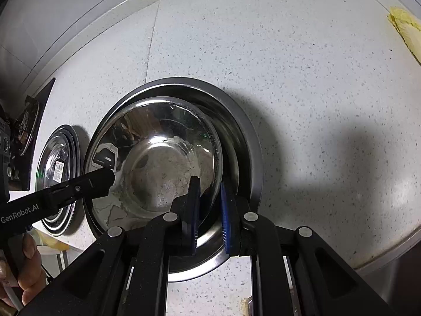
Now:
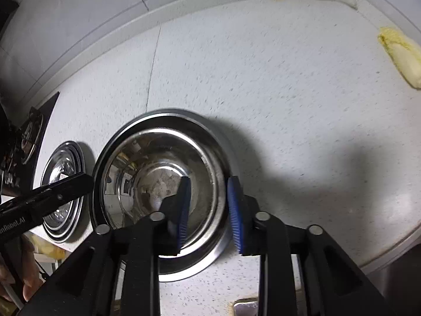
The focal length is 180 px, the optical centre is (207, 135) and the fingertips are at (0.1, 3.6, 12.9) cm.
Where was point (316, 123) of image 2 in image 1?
[334, 96]
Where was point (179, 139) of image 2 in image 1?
[182, 112]
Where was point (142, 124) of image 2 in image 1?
[140, 96]
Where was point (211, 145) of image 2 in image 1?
[220, 117]
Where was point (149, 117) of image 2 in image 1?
[148, 89]
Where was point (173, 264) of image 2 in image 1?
[183, 262]
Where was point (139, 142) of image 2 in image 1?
[137, 116]
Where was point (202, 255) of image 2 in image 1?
[215, 251]
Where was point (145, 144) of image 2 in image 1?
[143, 118]
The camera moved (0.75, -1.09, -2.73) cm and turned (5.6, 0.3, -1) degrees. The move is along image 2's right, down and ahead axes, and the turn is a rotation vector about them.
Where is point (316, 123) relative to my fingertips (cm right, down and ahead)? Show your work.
Same point in image 1: (334, 96)
Lens distortion: too large to triangulate
Estimated depth ≈ 19.2 cm
Right of the camera ≈ 13.5 cm
Down from the camera ≈ -1.5 cm
From the fingertips = (right, down, depth) − fingertips = (13.5, -1.5, 19.2) − (0.1, 3.6, 12.9) = (13.4, -5.1, 6.3) cm
Between the fingers? no
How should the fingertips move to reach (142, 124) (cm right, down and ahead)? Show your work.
Same point in image 1: (140, 96)
Lens distortion: too large to triangulate
Estimated depth ≈ 20.5 cm
Right of the camera ≈ -7.8 cm
Down from the camera ≈ -1.4 cm
From the fingertips = (right, down, depth) − fingertips = (-7.8, -1.4, 20.5) − (0.1, 3.6, 12.9) = (-7.9, -5.0, 7.6) cm
Between the fingers? no
